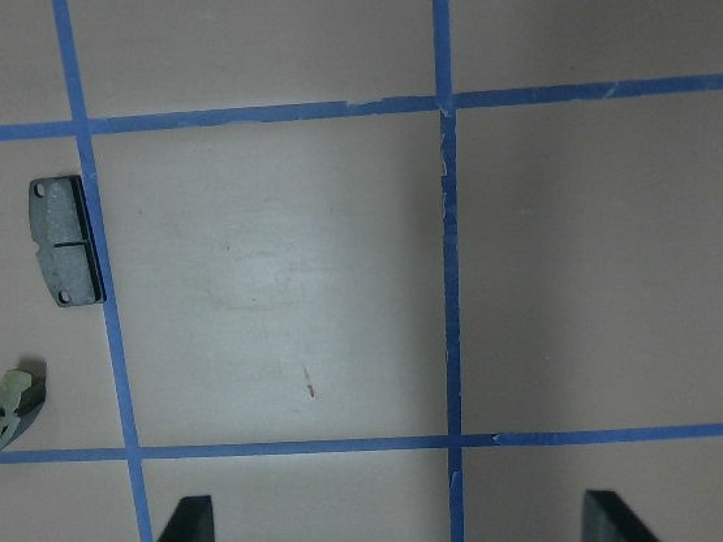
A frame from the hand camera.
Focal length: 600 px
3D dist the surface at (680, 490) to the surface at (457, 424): 175 millimeters
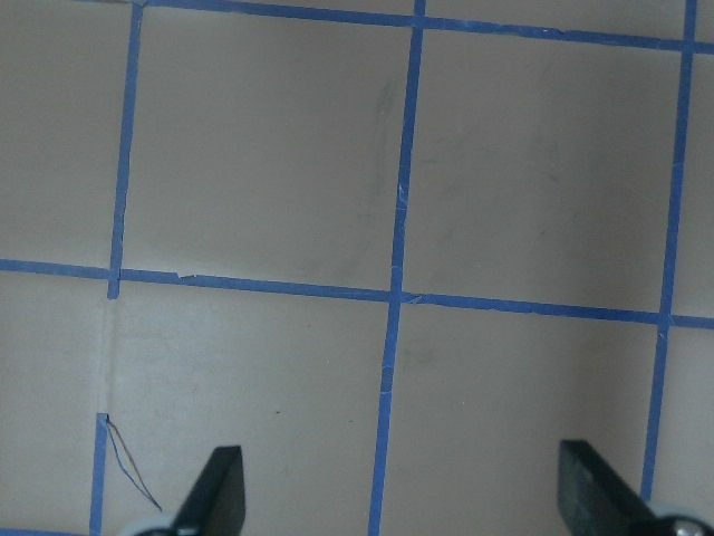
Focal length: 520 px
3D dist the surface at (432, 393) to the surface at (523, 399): 81 millimeters
